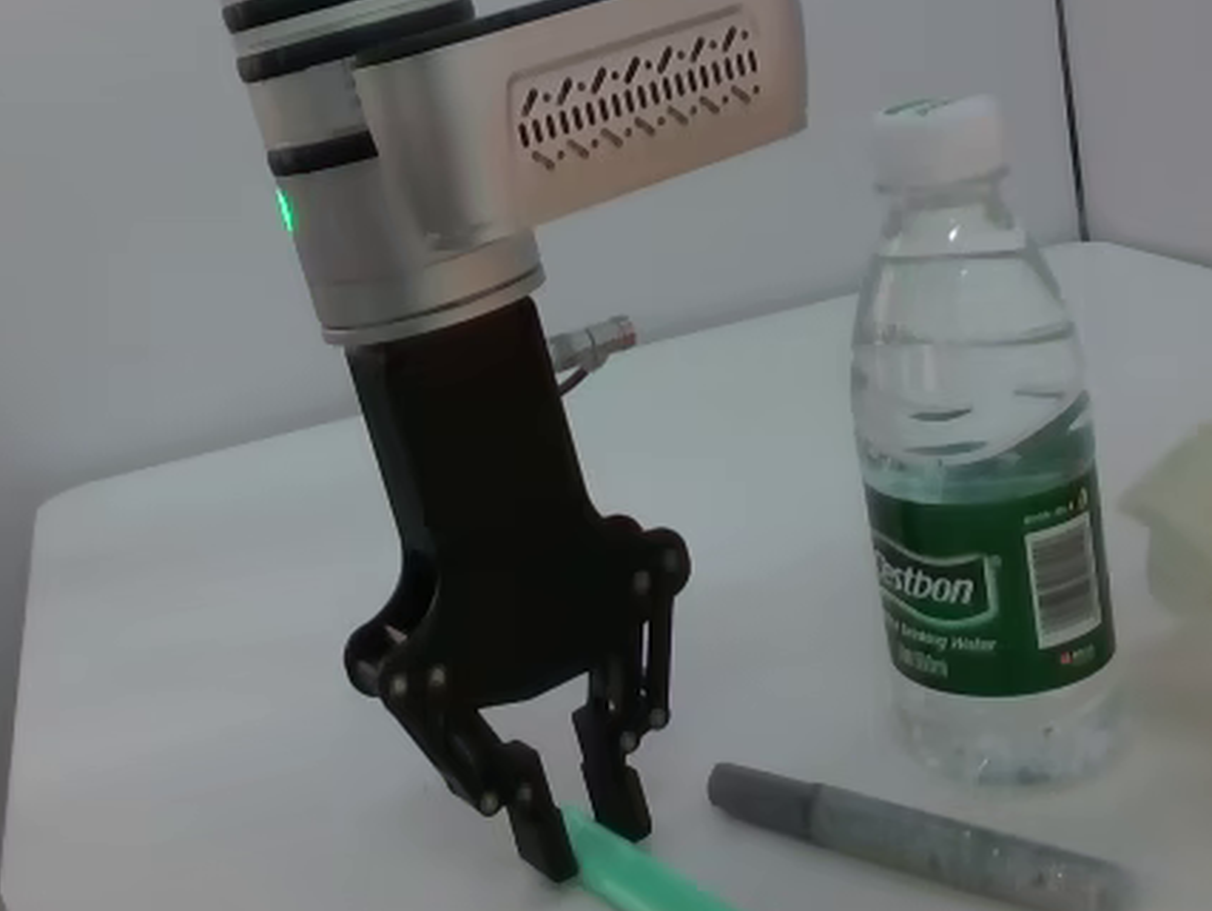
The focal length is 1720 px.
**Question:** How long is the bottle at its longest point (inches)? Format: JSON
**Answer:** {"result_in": 7.0}

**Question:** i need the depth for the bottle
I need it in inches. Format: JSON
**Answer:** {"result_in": 17.2}

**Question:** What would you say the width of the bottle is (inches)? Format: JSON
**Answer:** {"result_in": 2.4}

